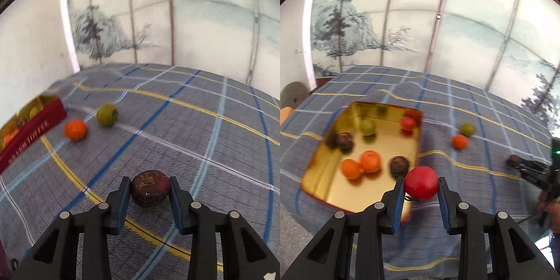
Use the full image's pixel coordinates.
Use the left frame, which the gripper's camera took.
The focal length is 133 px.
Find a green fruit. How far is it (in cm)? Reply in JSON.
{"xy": [107, 114], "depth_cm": 19.4}
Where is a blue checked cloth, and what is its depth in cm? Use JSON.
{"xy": [214, 133], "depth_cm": 18.6}
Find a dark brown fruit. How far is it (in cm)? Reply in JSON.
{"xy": [150, 190], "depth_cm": 9.8}
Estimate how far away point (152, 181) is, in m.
0.103
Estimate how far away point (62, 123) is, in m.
0.216
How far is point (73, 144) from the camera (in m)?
0.188
